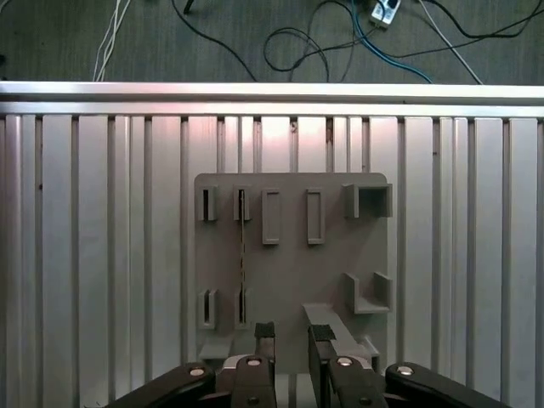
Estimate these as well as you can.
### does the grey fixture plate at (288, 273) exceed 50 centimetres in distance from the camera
no

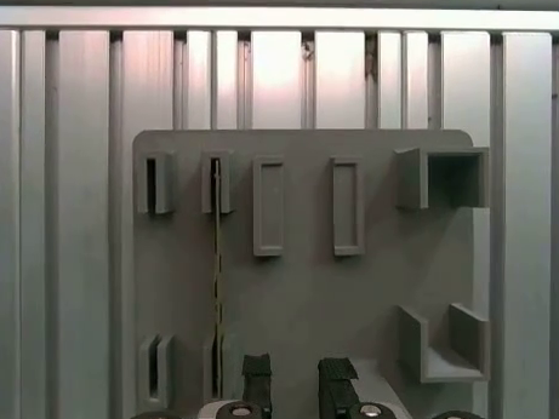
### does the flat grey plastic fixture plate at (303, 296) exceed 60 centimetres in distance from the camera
no

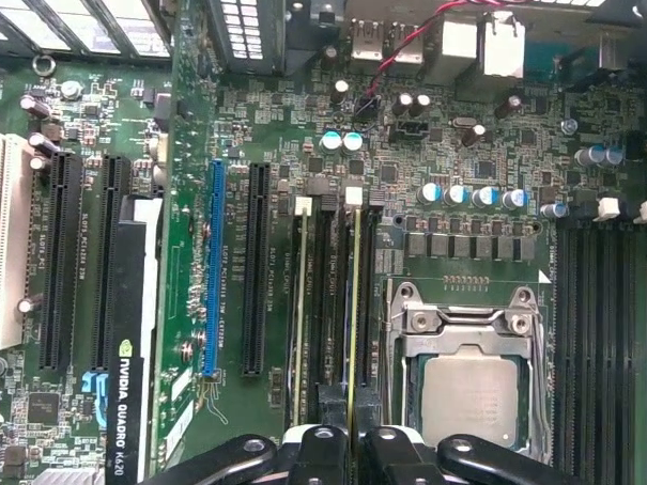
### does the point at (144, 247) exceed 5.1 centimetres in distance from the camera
yes

